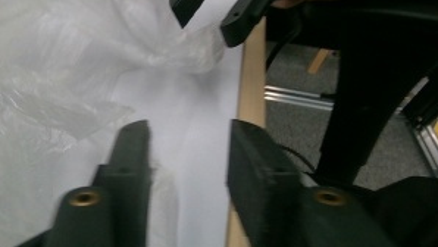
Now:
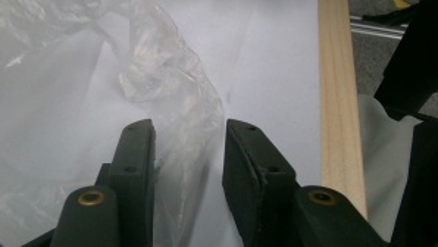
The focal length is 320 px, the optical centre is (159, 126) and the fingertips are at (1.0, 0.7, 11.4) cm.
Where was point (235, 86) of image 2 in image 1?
[179, 170]
